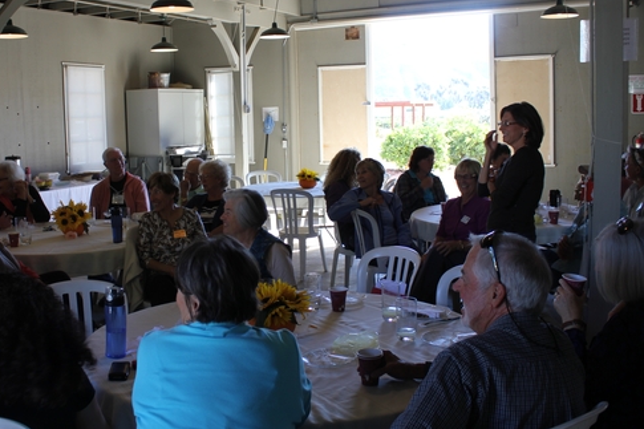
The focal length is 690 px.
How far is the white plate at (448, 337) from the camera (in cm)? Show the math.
Edges: (423, 339), (474, 333)
Real size ~ 20.0 cm
Apparent size = sqrt((474 - 423)**2 + (339 - 333)**2) = 51 px
Distance = focal length * real size / apparent size = 690 * 20.0 / 51 = 270.6 cm
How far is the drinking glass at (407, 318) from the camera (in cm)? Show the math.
Edges: (407, 296), (407, 341)
Real size ~ 18.3 cm
Apparent size = 341 - 296 = 45 px
Distance = focal length * real size / apparent size = 690 * 18.3 / 45 = 280.6 cm
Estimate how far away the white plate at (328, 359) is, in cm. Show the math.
Edges: (303, 356), (355, 359)
Real size ~ 18.6 cm
Apparent size = sqrt((355 - 303)**2 + (359 - 356)**2) = 52 px
Distance = focal length * real size / apparent size = 690 * 18.6 / 52 = 246.8 cm
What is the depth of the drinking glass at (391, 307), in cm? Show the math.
Edges: (389, 294), (390, 322)
Real size ~ 11.8 cm
Apparent size = sqrt((390 - 389)**2 + (322 - 294)**2) = 28 px
Distance = focal length * real size / apparent size = 690 * 11.8 / 28 = 290.8 cm
